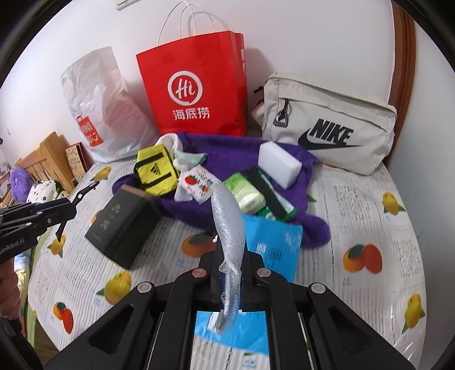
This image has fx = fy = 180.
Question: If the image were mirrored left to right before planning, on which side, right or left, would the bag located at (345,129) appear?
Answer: Left

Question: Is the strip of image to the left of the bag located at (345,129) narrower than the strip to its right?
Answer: No

